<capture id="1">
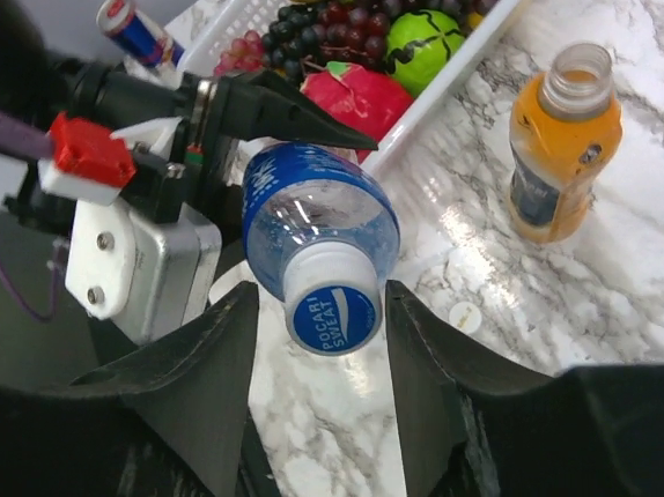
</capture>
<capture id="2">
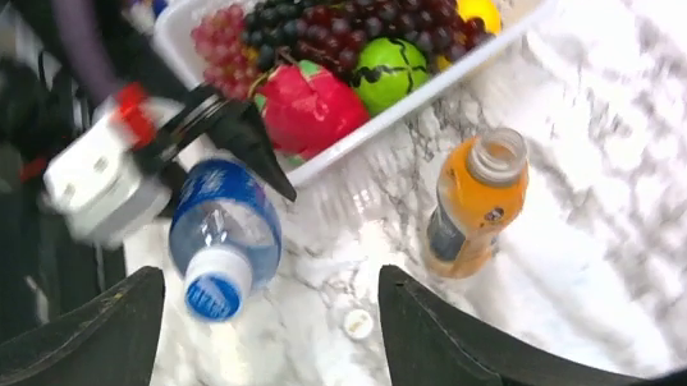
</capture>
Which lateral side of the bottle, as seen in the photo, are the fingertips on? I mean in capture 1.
Left
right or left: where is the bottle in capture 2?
Right
